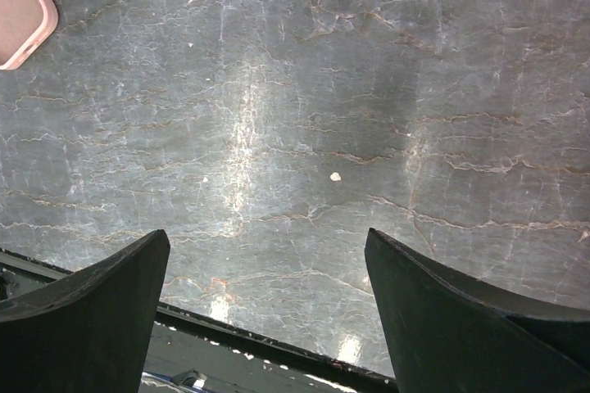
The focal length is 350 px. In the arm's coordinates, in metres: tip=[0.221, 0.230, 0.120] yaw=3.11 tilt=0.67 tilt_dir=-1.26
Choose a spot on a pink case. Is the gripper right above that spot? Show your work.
Pink case: at (7, 24)
Spot straight below the gripper: (307, 182)
Offset right in the image ≈ -0.238 m
Offset up in the image ≈ 0.118 m
Image right, in the arm's axes = (cos(yaw), sin(yaw)) = (cos(3.11), sin(3.11)) = (-1.000, 0.032)
Image up, in the arm's axes = (-sin(yaw), cos(yaw)) = (-0.032, -1.000)
Move = offset right × image right + offset up × image up = -0.238 × (-1.000, 0.032) + 0.118 × (-0.032, -1.000) = (0.234, -0.126) m
Target = tip + move = (0.221, 0.230) + (0.234, -0.126) = (0.455, 0.104) m
Length of the move = √(0.234² + (-0.126)²) = 0.266 m
Lined up (within 0.02 m)? 0.266 ≥ 0.02, so no
